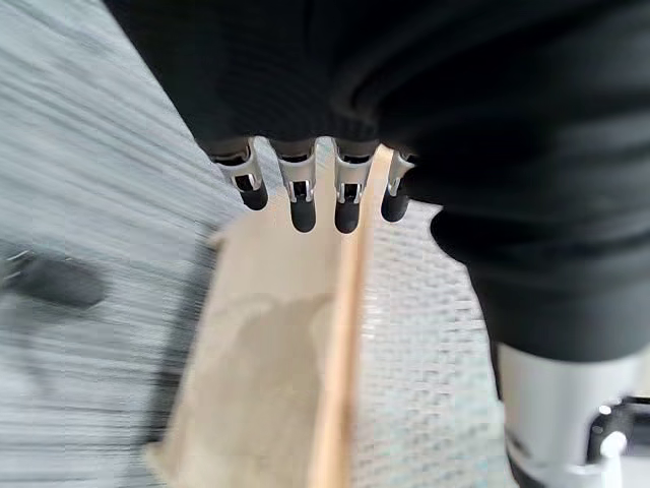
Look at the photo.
Between point (x=230, y=345) and point (x=273, y=371), the one that lies farther from the camera is point (x=230, y=345).
Between point (x=242, y=270) and point (x=176, y=72), the one that lies farther from the camera is point (x=242, y=270).
Between point (x=349, y=372) and point (x=26, y=454), the one that lies farther from the camera is point (x=26, y=454).
In this image, the depth of point (x=541, y=123) is roughly 4.4 cm.
A straight line from point (x=176, y=72) to point (x=541, y=123) would be 6.7 cm long.
